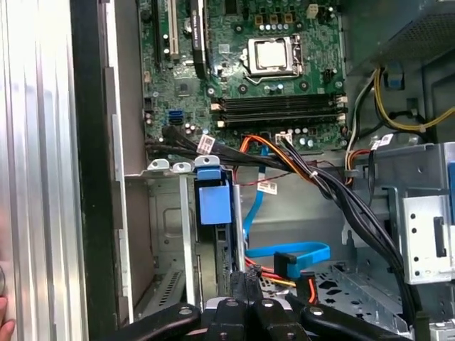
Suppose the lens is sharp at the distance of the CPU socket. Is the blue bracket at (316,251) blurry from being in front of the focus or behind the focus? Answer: in front of the focus
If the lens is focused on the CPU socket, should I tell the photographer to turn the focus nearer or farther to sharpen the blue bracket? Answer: nearer
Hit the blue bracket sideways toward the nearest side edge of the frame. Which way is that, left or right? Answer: right
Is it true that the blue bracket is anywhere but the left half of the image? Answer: yes
